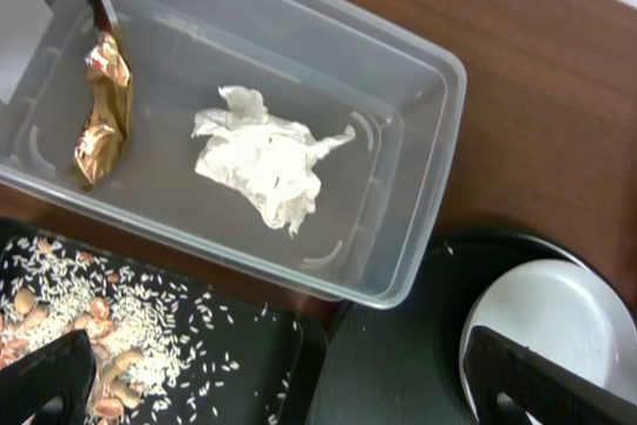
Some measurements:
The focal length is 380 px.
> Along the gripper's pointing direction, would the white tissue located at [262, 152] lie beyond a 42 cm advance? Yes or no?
no
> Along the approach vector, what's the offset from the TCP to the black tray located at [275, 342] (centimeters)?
Roughly 17.4 cm ahead of the tips.
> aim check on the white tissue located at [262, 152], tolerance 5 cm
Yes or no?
yes
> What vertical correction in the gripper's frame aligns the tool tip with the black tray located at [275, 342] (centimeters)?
It's 17.1 cm down in the gripper's frame.
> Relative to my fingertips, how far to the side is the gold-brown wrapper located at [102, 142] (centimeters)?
About 13.7 cm to the left, I think.
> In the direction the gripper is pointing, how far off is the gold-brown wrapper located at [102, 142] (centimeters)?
I'd say 21.3 cm.
